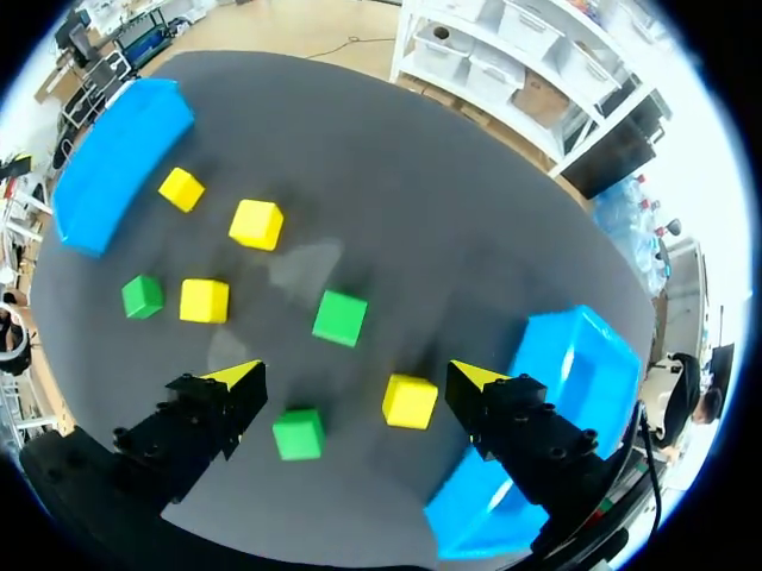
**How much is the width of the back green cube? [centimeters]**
Somewhere near 2.9 centimetres.

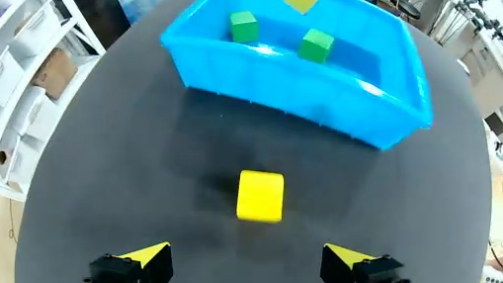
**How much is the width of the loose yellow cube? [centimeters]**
Somewhere near 3.0 centimetres.

